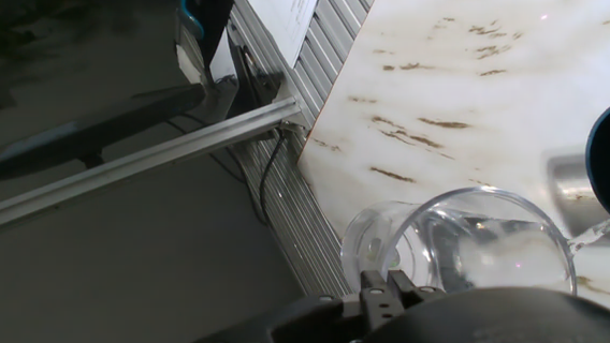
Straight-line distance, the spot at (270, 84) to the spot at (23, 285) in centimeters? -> 75.9 centimeters
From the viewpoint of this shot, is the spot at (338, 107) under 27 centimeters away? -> Nope
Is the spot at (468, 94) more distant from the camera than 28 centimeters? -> Yep
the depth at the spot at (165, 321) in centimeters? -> 112.1 centimeters
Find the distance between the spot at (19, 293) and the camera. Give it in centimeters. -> 109.3 centimeters
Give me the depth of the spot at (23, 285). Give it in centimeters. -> 110.0 centimeters
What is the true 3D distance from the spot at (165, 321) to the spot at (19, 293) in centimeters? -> 32.9 centimeters
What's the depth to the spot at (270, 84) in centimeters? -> 82.0 centimeters
